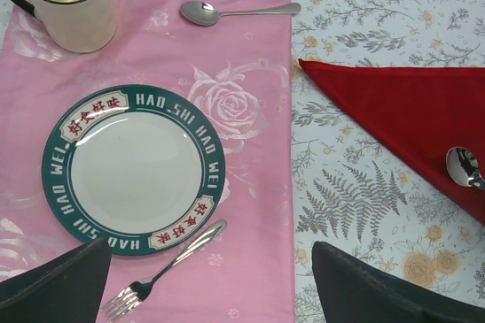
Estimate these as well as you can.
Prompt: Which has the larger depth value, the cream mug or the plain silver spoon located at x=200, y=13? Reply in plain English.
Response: The plain silver spoon is deeper.

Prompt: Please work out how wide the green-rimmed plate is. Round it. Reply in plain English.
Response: 20 cm or so.

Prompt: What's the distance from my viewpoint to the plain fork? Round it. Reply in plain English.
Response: Roughly 37 cm.

